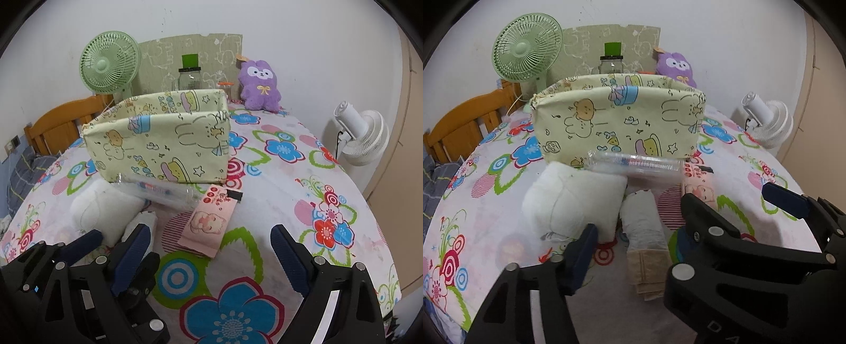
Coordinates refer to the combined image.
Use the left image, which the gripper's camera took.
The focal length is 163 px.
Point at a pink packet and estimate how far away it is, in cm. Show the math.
Pixel: (211, 219)
Edge pixels: (192, 213), (227, 226)
Span in pixels = sqrt((227 - 192)^2 + (226 - 213)^2) = 37 px
Real span ≈ 3.9 cm
Depth = focal length * real span / span in pixels = 163 * 3.9 / 37 = 17.2 cm
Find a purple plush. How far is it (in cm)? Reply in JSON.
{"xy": [259, 85], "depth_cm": 43.8}
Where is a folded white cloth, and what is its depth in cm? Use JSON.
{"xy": [106, 209], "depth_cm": 15.4}
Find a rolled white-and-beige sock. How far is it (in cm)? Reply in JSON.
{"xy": [149, 219], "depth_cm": 15.6}
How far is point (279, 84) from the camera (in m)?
0.53
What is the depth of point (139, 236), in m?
0.09
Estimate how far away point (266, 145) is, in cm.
29.7
